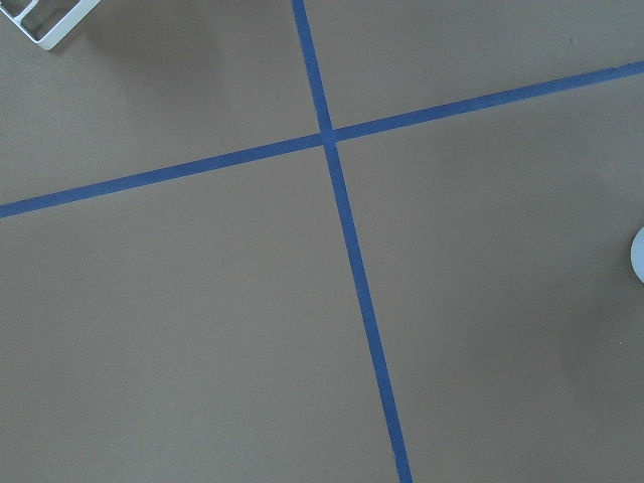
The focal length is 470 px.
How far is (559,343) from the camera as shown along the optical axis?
36.4 cm

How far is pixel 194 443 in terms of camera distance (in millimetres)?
367

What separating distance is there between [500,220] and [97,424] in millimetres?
355

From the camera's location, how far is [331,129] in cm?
36.9

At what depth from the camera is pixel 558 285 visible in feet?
1.195

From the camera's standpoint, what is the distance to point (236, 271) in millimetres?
368

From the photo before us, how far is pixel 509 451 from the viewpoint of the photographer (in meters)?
0.363

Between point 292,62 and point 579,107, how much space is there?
22.8 cm

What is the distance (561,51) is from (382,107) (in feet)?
0.485

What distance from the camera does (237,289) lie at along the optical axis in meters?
0.368

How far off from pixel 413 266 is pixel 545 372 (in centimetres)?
13.2

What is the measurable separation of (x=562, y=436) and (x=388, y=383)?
141 millimetres

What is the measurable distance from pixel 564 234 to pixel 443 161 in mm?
110

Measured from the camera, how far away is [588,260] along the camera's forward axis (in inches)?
14.33

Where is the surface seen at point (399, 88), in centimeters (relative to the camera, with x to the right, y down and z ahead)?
(6.1, -12.3, 36.9)

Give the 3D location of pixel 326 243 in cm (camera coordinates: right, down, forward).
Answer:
(0.3, -0.1, 36.8)

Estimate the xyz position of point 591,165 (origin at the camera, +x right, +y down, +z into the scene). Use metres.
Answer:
(0.210, -0.062, 0.365)

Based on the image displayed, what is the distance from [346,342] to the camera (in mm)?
366
